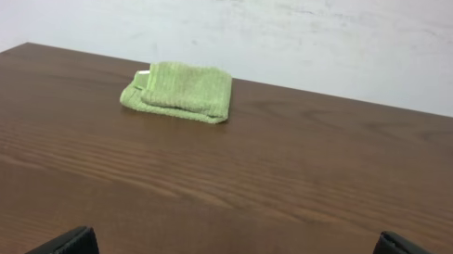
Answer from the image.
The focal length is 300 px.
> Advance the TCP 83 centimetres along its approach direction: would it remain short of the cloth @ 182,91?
no
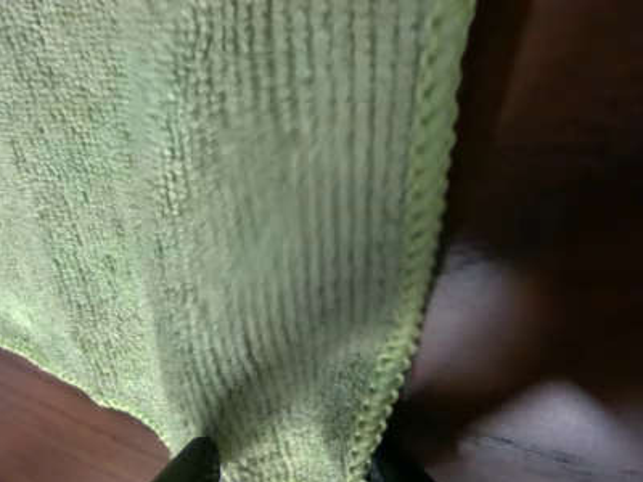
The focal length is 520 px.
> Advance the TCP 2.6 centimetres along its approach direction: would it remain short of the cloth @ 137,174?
no
